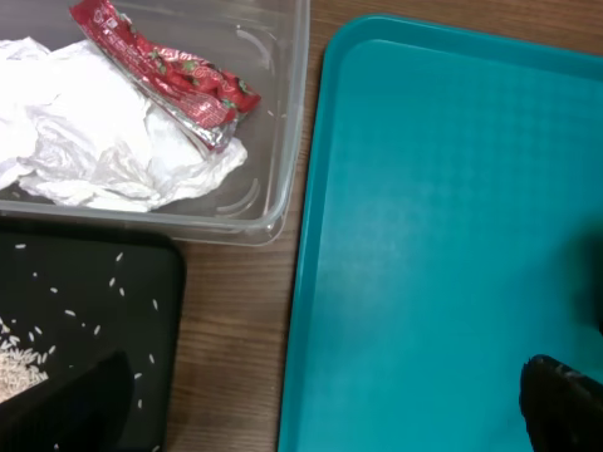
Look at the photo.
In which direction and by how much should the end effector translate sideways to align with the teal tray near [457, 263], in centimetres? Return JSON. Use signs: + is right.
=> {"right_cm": 10.8}
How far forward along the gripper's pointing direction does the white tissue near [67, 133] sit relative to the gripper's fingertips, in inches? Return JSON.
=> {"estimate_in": 8.1}
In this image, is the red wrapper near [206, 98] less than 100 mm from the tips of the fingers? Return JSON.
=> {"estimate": false}
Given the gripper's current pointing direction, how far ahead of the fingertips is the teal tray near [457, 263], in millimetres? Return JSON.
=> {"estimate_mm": 221}
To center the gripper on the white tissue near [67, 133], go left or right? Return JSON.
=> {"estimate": "left"}
